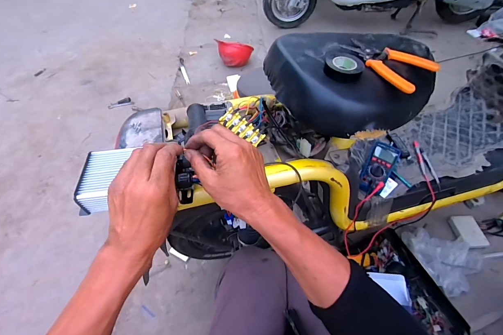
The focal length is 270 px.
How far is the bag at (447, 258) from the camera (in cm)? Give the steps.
Endpoints: (411, 227), (464, 293)
True span ≈ 27.9 cm
Span in pixels = √((464 - 411)² + (293 - 227)²) = 85 px
Depth = focal length × true span / span in pixels = 270 × 27.9 / 85 = 88.6 cm
